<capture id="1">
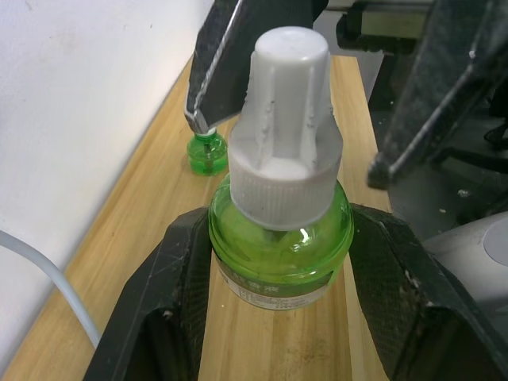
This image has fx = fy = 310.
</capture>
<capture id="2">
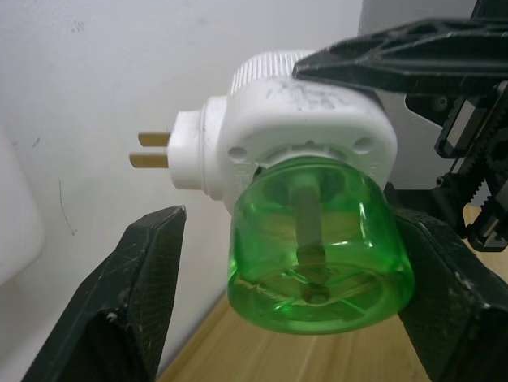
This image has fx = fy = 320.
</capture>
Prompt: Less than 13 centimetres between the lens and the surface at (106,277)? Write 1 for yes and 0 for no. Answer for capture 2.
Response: 1

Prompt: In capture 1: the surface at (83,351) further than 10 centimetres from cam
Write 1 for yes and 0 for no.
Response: 1

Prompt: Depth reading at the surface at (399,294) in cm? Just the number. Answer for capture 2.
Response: 7.3

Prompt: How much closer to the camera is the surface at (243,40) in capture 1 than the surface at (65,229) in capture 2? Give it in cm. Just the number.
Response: 9.9

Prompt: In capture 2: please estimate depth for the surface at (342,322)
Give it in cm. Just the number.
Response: 8.0

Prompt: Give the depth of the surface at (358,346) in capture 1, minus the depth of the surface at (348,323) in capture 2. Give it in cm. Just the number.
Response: 14.4

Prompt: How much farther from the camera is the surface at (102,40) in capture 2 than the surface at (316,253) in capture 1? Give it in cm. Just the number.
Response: 9.0

